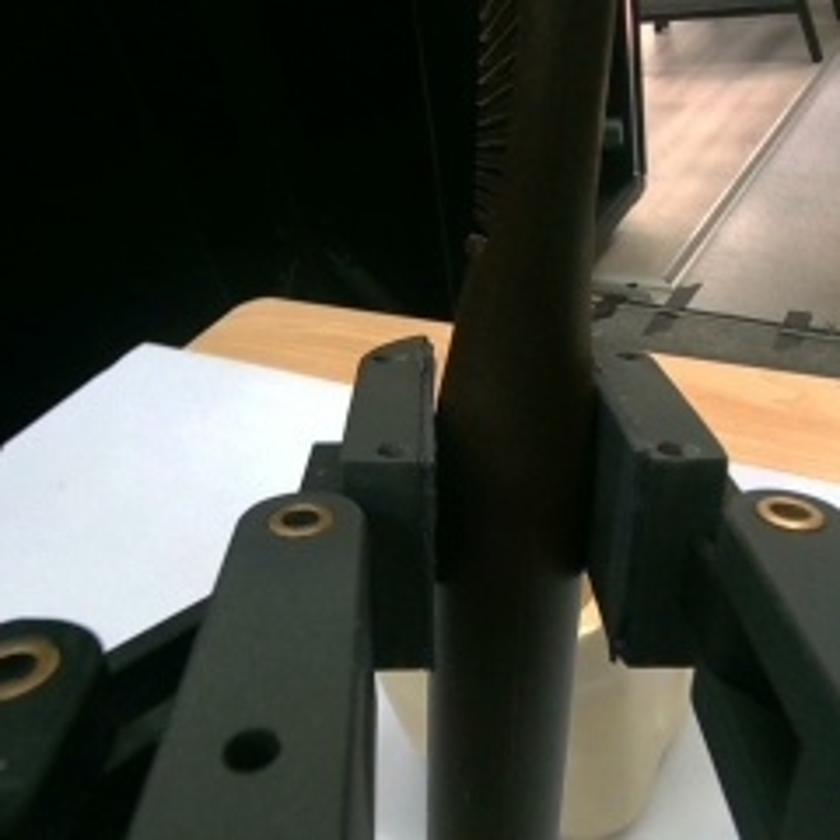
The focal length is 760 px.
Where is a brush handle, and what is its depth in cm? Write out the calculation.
Pixel: (516, 376)
Opposite edges: (438, 415), (589, 423)
Apparent size = √((589 - 438)² + (423 - 415)²) = 151 px
Real size ≈ 1.8 cm
Distance = focal length × real size / apparent size = 760 × 1.8 / 151 = 9.1 cm
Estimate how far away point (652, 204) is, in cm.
208.5
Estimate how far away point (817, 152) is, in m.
2.139
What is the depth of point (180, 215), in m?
1.266
